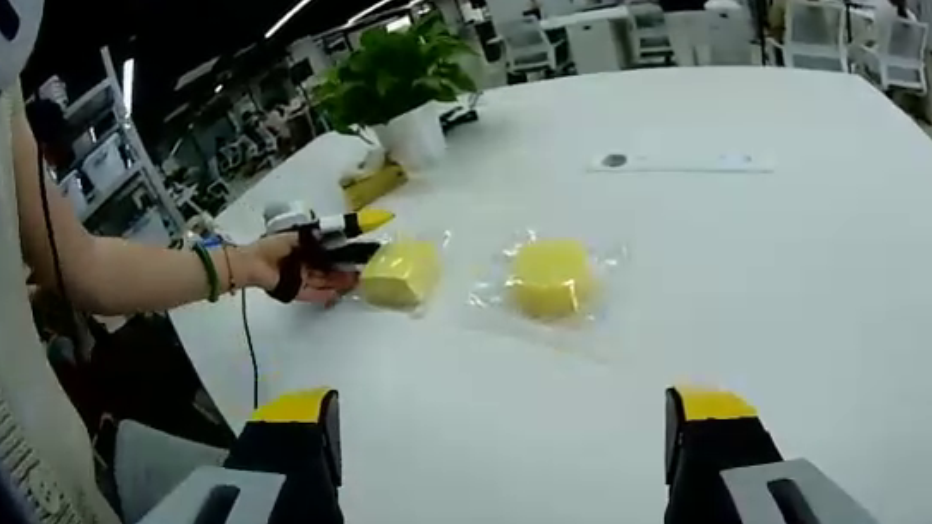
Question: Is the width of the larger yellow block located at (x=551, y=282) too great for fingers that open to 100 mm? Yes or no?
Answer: No.

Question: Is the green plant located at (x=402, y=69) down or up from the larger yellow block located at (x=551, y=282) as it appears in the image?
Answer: Up.

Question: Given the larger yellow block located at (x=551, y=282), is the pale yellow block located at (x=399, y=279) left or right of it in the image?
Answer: Left.

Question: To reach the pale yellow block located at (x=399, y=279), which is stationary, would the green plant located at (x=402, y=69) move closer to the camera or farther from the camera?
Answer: Closer.

